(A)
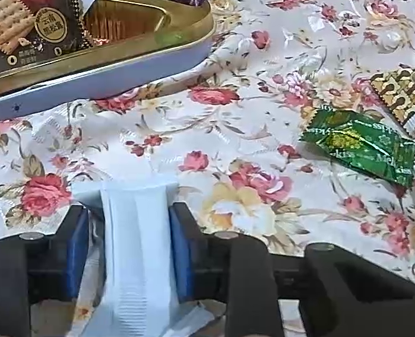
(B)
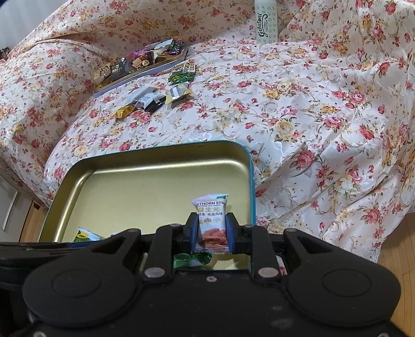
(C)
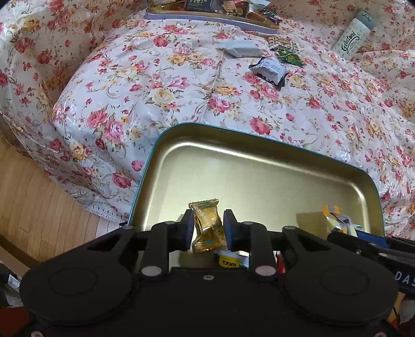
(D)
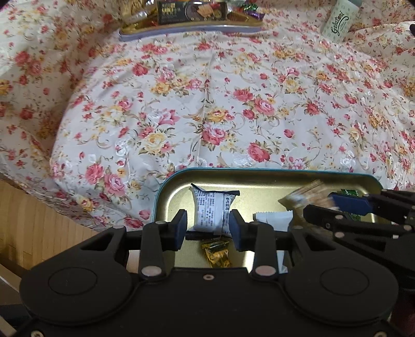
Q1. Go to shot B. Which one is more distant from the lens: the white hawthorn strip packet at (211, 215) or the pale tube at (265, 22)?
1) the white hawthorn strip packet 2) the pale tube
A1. 2) the pale tube

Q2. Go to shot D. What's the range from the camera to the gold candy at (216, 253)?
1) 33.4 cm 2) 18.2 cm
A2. 2) 18.2 cm

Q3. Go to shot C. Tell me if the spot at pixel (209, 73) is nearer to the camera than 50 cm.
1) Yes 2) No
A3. 1) Yes

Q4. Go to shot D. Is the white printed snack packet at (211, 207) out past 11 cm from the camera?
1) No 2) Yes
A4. 2) Yes

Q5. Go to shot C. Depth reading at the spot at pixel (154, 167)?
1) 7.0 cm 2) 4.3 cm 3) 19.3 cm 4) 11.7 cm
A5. 3) 19.3 cm

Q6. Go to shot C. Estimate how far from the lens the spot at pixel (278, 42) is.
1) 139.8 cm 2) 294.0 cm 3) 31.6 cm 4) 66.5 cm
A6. 3) 31.6 cm

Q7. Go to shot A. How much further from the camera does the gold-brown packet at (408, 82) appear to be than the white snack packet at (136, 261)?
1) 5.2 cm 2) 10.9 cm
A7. 2) 10.9 cm

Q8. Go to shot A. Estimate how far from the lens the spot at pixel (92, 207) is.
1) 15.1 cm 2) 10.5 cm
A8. 1) 15.1 cm

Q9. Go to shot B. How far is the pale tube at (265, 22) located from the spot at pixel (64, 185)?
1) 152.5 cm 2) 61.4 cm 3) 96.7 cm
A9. 2) 61.4 cm

